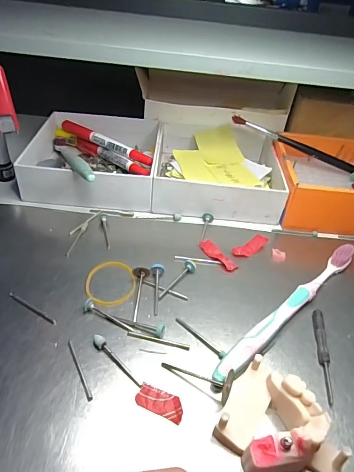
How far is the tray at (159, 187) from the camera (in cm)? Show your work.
Opposite edges: (14, 162), (287, 186)
Physical span ~ 30.2 cm
Span in pixels = sqrt((287 - 14)**2 + (186 - 162)**2) = 274 px
Focal length ~ 370 px
Distance = focal length * physical span / span in pixels = 370 * 30.2 / 274 = 40.8 cm
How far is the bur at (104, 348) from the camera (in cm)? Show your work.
Opposite edges: (95, 334), (139, 388)
Physical span ~ 4.4 cm
Span in pixels = sqrt((139 - 95)**2 + (388 - 334)**2) = 70 px
Distance = focal length * physical span / span in pixels = 370 * 4.4 / 70 = 23.3 cm
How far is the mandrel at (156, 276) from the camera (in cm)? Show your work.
Opposite edges: (156, 263), (156, 316)
Physical span ~ 4.1 cm
Span in pixels = 316 - 263 = 53 px
Distance = focal length * physical span / span in pixels = 370 * 4.1 / 53 = 28.6 cm
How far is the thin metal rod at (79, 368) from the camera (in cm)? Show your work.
Opposite edges: (69, 340), (90, 401)
Physical span ~ 4.0 cm
Span in pixels = sqrt((90 - 69)**2 + (401 - 340)**2) = 65 px
Distance = focal length * physical span / span in pixels = 370 * 4.0 / 65 = 22.8 cm
